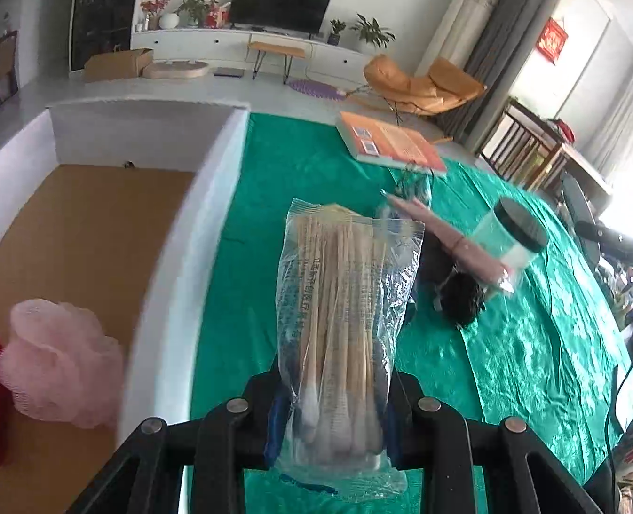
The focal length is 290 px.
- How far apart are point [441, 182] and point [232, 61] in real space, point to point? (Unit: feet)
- about 8.2 ft
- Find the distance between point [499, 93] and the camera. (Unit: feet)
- about 6.1 ft
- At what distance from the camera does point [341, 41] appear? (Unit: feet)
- about 7.1 ft
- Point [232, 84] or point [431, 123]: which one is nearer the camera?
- point [232, 84]
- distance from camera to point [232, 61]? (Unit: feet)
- about 6.9 ft
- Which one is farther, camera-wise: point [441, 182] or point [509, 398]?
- point [441, 182]
